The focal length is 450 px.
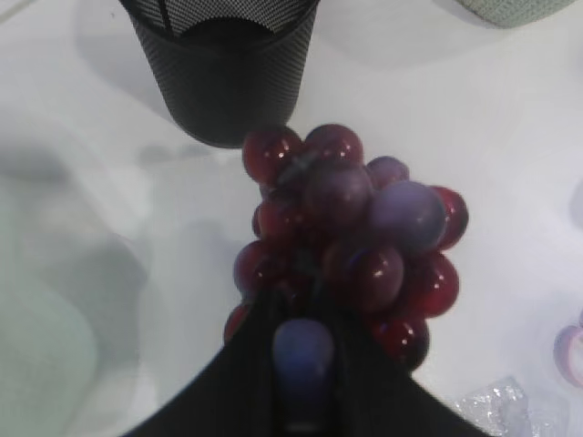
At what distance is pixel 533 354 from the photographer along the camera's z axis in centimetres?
24.6

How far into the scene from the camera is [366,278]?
3.82 inches

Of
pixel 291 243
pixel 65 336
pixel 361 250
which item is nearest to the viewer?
pixel 361 250

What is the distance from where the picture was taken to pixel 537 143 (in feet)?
0.91

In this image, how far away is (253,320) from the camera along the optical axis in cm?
10.0

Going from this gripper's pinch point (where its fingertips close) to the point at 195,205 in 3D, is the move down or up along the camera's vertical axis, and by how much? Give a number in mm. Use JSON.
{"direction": "up", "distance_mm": 31}

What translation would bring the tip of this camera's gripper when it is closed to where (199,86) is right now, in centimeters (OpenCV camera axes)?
(-4.1, -8.1, 7.0)

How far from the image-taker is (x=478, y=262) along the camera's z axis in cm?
25.5

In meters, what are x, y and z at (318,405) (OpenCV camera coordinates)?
(0.005, 0.037, 0.083)

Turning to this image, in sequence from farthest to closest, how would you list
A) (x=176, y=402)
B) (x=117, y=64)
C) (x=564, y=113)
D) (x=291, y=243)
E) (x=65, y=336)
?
1. (x=564, y=113)
2. (x=117, y=64)
3. (x=65, y=336)
4. (x=291, y=243)
5. (x=176, y=402)

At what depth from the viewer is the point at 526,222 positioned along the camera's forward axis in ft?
0.87

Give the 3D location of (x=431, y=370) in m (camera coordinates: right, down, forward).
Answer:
(0.074, 0.088, 0.238)

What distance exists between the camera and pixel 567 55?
295 mm

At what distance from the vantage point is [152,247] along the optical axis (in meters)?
0.24

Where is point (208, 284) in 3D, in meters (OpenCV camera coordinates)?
(-0.044, 0.043, 0.236)

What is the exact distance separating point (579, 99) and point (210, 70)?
243 mm

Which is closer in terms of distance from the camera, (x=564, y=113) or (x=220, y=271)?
(x=220, y=271)

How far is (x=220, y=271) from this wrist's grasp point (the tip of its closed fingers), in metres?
0.12

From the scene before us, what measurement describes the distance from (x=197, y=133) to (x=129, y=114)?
4.3 cm

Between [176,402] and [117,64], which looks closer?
[176,402]

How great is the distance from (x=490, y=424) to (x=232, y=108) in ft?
0.68

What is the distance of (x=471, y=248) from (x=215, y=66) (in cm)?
17.5

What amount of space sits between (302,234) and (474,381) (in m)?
0.18

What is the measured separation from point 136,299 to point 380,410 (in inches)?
7.44

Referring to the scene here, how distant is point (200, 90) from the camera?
0.19 metres

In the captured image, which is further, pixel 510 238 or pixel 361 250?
pixel 510 238

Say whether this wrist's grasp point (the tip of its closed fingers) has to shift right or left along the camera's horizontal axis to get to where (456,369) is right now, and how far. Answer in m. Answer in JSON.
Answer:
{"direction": "right", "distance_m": 0.085}
